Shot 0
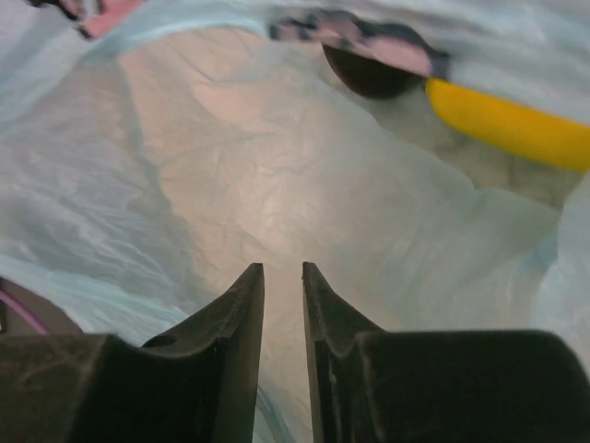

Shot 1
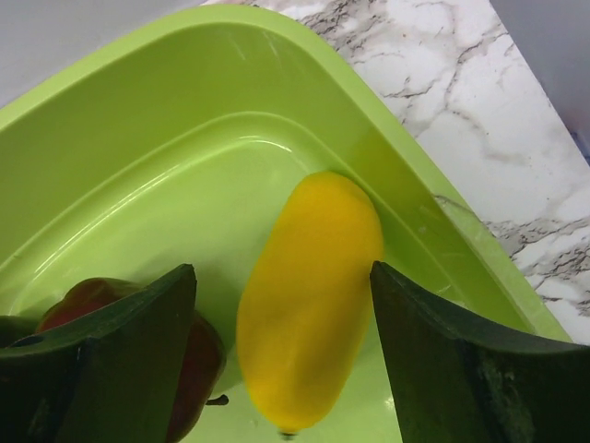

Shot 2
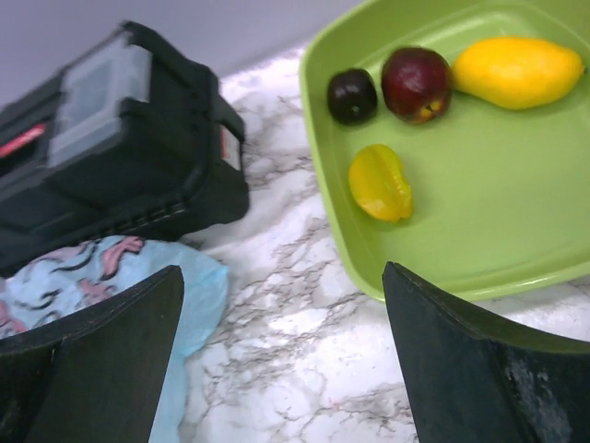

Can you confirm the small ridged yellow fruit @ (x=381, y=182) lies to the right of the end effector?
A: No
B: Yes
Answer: B
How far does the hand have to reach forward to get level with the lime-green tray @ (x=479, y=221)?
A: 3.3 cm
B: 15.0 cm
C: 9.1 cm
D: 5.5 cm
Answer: B
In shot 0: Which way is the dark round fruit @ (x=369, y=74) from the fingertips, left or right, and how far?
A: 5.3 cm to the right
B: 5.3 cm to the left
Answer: A
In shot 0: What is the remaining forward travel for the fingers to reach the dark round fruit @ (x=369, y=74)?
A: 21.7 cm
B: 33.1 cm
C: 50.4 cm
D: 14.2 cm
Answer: D
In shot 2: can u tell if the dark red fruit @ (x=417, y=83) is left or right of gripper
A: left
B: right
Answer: B
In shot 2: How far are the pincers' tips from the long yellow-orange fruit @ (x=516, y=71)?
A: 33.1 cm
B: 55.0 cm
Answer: A
